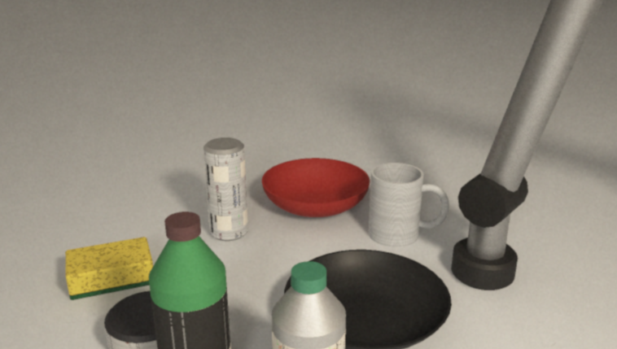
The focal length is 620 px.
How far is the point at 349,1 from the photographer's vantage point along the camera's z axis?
269.2 centimetres

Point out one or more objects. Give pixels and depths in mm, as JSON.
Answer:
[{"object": "can", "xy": [226, 188], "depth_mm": 804}, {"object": "bowl", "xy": [316, 186], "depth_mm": 981}, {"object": "bottle", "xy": [190, 299], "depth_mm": 524}, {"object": "sponge", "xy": [107, 268], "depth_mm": 720}]

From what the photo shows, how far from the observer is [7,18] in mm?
2345

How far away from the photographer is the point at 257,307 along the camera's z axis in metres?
0.708

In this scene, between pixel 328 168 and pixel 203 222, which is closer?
pixel 203 222

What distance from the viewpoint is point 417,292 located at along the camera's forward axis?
70.7 cm

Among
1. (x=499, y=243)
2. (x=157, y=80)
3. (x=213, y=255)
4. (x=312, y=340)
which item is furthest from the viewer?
(x=157, y=80)

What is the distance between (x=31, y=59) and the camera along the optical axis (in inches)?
69.23

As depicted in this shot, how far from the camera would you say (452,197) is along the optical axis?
96.3cm

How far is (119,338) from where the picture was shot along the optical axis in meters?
0.609

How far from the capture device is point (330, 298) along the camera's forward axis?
52.7cm

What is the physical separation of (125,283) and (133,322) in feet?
0.379

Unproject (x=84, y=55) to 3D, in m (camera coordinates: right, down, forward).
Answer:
(-0.656, -0.348, 1.801)

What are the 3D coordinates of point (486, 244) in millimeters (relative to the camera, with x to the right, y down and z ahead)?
(208, 82, 727)

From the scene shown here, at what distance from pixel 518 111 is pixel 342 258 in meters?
0.263

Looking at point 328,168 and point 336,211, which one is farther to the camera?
point 328,168

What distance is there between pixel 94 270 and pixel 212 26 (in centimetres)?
161.1

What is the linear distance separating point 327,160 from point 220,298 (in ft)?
1.561
